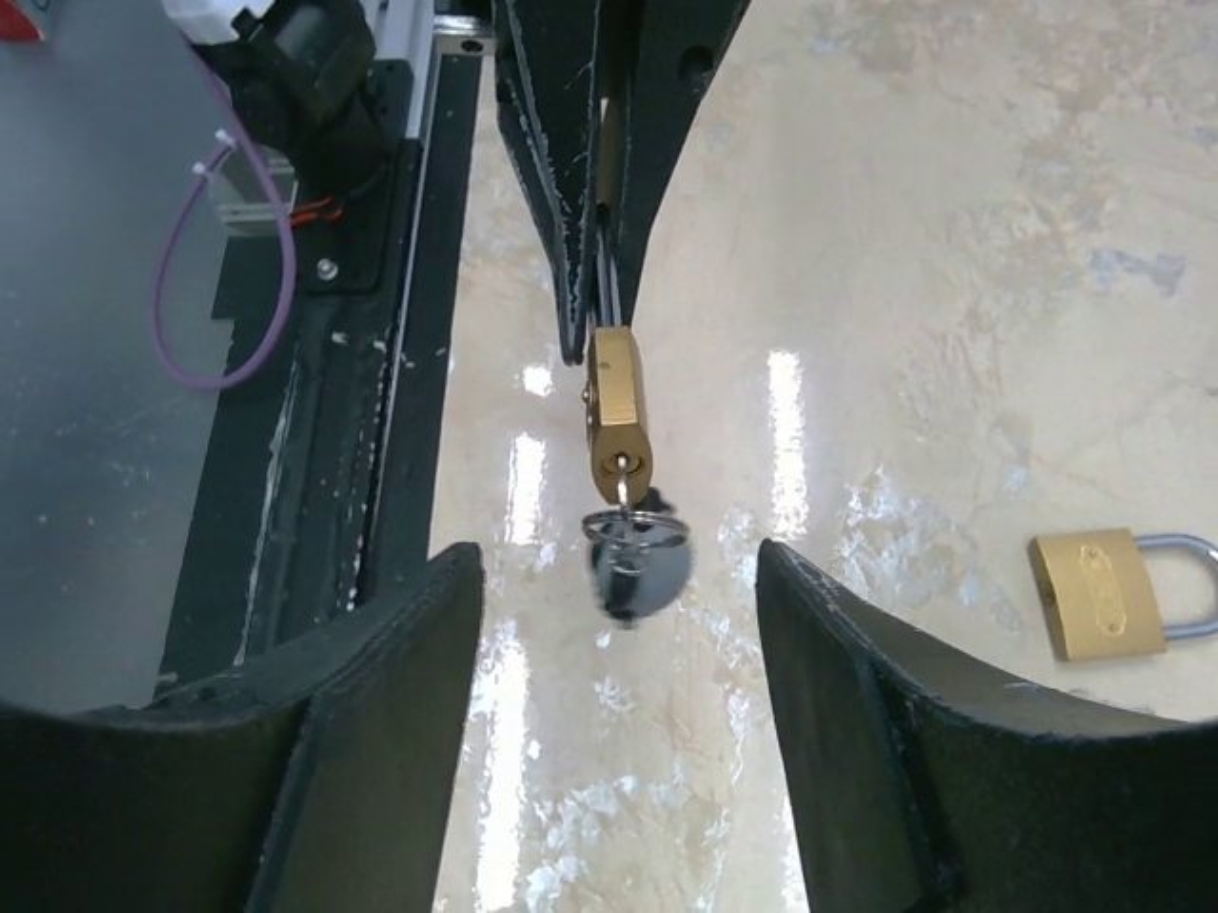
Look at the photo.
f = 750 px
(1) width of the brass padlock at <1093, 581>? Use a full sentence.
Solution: To fit around the brass padlock at <1093, 581>, the fingers should spread 5.6 cm.
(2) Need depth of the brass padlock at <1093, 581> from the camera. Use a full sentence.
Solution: In this image, the depth of the brass padlock at <1093, 581> is roughly 39.3 cm.
